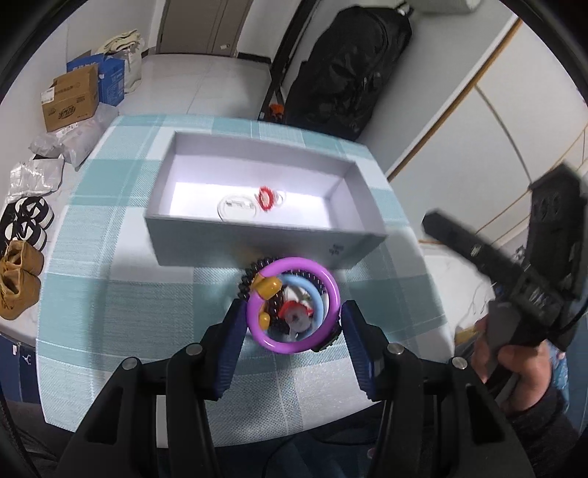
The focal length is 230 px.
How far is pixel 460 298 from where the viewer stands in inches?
39.05

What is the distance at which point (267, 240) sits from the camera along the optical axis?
0.497 feet

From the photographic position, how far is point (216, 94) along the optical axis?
109.4 cm

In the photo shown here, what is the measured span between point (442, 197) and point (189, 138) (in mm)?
677

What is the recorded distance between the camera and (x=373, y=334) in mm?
84

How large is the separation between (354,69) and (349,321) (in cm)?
48.5

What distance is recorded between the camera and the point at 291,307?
14.6cm

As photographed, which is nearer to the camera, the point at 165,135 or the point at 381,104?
the point at 165,135

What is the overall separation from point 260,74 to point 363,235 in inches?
80.15

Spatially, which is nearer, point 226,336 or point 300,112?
point 226,336

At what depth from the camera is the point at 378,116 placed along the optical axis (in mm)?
458

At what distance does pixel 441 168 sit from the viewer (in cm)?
45.0

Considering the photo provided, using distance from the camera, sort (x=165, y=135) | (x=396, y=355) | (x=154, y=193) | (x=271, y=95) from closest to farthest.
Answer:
(x=396, y=355)
(x=154, y=193)
(x=165, y=135)
(x=271, y=95)

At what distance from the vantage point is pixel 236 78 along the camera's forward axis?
1.307 meters

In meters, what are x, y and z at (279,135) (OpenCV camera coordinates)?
(-0.021, -0.174, 0.309)

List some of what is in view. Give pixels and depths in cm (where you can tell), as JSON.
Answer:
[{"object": "purple ring bracelet", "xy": [326, 283]}, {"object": "clear bangle", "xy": [235, 207]}, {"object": "grey open box", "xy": [257, 239], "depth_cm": 14.9}]

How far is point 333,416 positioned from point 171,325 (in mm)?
142

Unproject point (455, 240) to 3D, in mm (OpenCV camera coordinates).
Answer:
(92, -6, 105)
